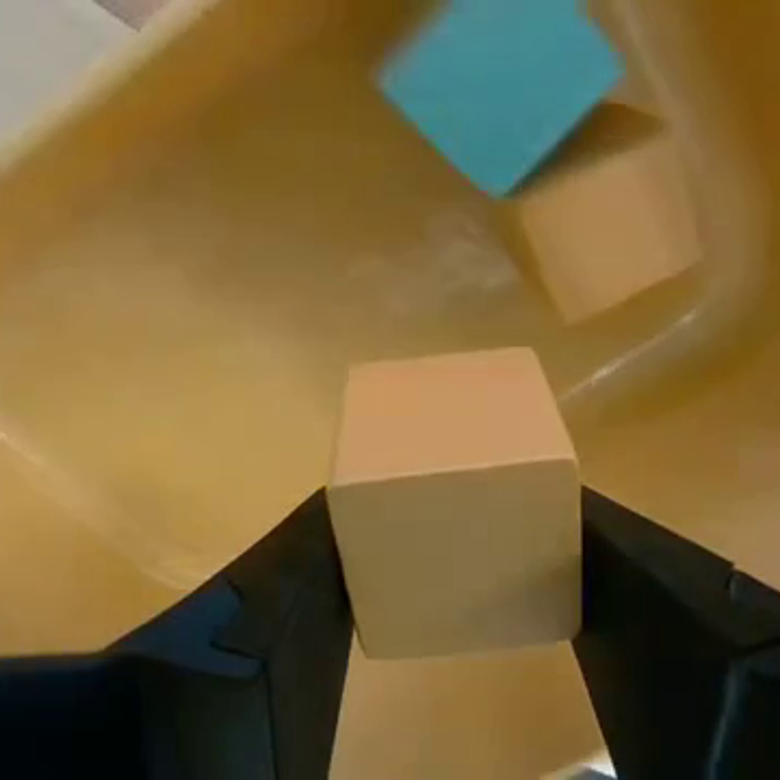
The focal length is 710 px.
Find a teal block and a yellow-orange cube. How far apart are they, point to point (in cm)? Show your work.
Teal block: at (503, 87), depth ~ 11.4 cm
Yellow-orange cube: at (460, 490), depth ~ 8.3 cm
Gap in the image plane ~ 6.2 cm
Depth gap = 11.4 - 8.3 = 3.1 cm
Straight-line distance = sqrt(gap in the image plane**2 + depth gap**2) = sqrt(6.2**2 + 3.1**2) = 6.9 cm
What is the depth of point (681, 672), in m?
0.068
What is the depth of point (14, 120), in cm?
14.0
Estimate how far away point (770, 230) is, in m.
0.151
